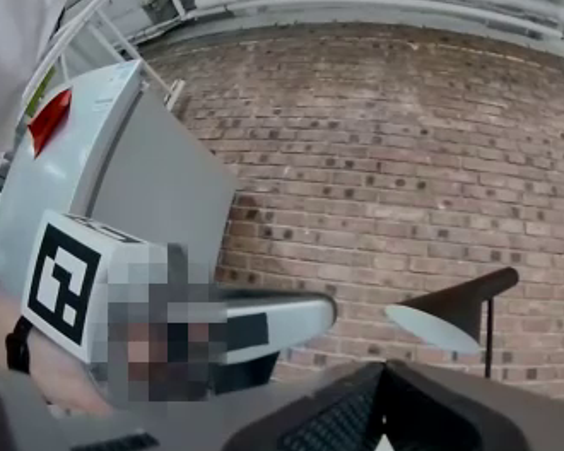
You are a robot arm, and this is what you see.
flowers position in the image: not found
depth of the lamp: 11.7 inches
